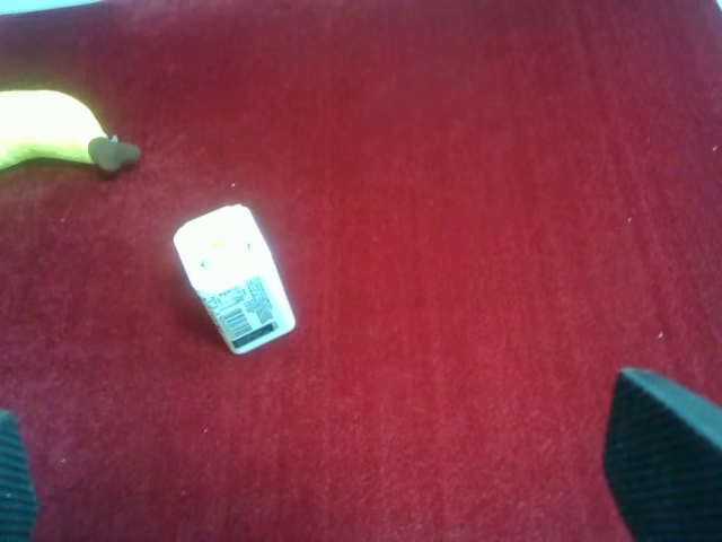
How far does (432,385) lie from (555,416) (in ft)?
0.22

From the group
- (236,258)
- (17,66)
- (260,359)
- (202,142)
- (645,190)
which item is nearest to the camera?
(236,258)

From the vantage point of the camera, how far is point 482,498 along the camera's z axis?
13.86 inches

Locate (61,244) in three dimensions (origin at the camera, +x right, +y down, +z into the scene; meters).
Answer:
(-0.202, -0.027, 0.460)

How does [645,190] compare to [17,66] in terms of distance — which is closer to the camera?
[645,190]

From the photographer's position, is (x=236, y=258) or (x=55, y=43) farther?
(x=55, y=43)

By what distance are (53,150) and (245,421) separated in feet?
0.82

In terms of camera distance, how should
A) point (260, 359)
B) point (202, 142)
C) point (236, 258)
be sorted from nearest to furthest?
1. point (236, 258)
2. point (260, 359)
3. point (202, 142)

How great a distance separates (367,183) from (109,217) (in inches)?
6.88

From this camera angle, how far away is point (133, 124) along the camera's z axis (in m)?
0.52

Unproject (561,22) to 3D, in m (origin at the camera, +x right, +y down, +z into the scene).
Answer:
(0.150, -0.205, 0.544)

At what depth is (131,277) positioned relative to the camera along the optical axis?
1.448 ft

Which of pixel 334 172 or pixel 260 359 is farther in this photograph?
pixel 334 172

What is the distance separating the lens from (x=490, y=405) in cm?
37.8

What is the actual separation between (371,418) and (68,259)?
22.8 cm

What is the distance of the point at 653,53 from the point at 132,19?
1.371 ft

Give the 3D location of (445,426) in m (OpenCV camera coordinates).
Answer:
(0.041, 0.076, 0.373)

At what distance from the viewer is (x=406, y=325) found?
0.41 metres

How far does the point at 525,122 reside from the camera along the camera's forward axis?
48.8cm

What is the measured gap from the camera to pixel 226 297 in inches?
13.75

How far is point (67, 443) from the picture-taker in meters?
0.39

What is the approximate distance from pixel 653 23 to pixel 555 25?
0.07 m

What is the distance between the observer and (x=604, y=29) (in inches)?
21.07
